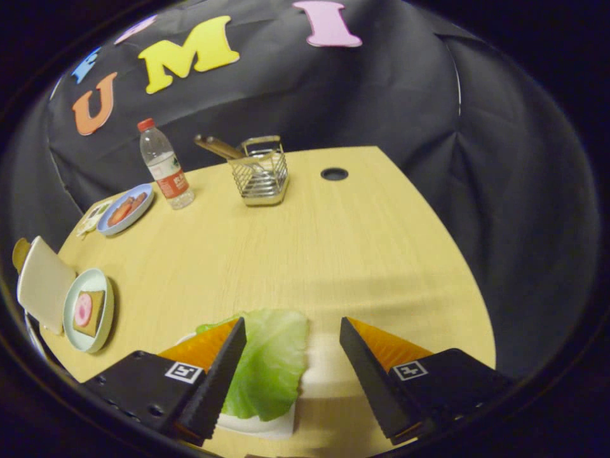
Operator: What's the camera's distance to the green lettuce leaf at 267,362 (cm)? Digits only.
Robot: 14.5
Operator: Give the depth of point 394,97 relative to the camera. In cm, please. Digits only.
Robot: 47.2
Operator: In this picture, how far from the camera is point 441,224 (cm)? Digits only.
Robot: 26.9
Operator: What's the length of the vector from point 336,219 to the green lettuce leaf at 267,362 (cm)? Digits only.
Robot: 23.6
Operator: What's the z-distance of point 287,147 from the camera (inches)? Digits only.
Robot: 25.0
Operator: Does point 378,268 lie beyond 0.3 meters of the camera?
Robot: Nope.
